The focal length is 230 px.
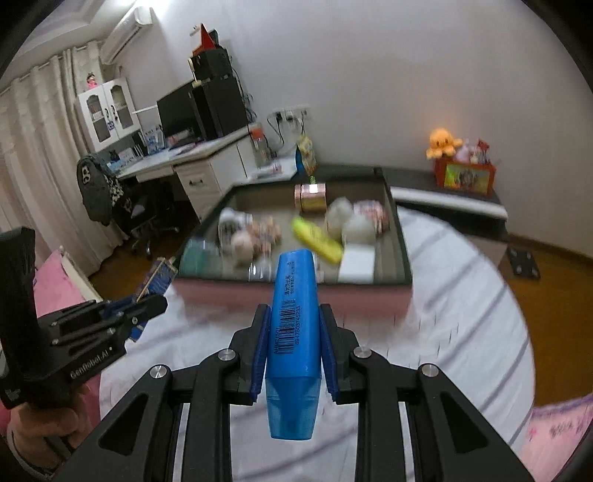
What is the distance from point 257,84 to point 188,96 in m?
0.504

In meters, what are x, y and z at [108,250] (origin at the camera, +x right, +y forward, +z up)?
(-2.034, 1.926, 0.040)

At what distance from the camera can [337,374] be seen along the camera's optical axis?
68 mm

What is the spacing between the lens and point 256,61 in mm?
1022

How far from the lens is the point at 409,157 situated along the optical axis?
3.618 ft

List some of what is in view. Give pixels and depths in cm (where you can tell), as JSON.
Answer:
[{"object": "orange plush octopus", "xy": [443, 141], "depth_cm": 81.6}, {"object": "blue highlighter", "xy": [294, 326], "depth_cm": 10.0}, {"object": "wall air conditioner", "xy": [126, 29]}, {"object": "white desk", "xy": [207, 162], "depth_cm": 104.9}, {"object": "monitor", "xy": [181, 111], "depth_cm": 128.2}]

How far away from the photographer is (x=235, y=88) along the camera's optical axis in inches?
43.44

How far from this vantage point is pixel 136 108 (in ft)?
5.216

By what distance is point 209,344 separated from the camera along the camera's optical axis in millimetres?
232

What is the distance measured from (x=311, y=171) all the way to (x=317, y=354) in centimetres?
131.1

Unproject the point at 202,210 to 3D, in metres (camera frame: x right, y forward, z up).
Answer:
(-0.556, 1.328, 0.271)

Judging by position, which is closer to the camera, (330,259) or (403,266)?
(403,266)

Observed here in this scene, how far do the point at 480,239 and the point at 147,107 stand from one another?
8.933 feet

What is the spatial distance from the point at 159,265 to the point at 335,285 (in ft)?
0.518

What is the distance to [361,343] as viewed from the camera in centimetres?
20.3

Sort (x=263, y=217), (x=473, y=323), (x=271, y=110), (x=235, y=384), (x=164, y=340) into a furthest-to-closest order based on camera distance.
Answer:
(x=271, y=110)
(x=263, y=217)
(x=164, y=340)
(x=473, y=323)
(x=235, y=384)

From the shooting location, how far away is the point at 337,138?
122.1cm

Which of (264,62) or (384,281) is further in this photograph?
(264,62)
